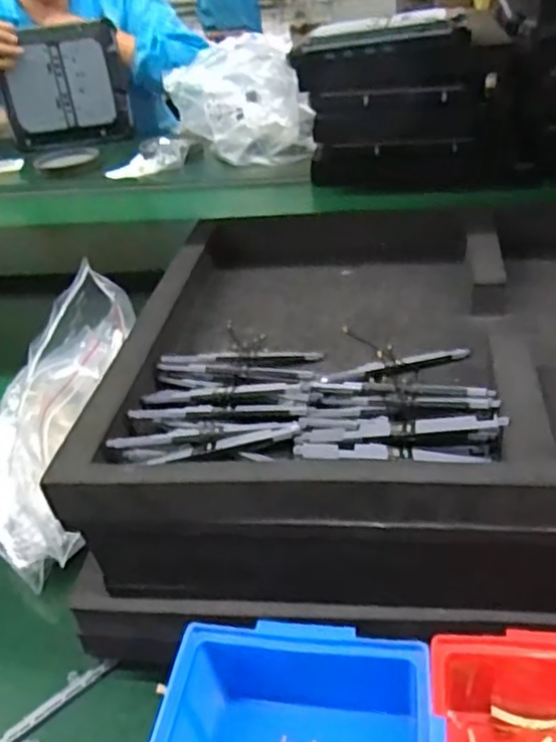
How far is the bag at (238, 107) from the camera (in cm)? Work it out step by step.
Endpoints: (168, 97), (306, 97)
Real size ≈ 22.2 cm
Apparent size = 306 - 168 = 138 px
Focal length ≈ 660 px
Depth = focal length * real size / apparent size = 660 * 22.2 / 138 = 106.2 cm
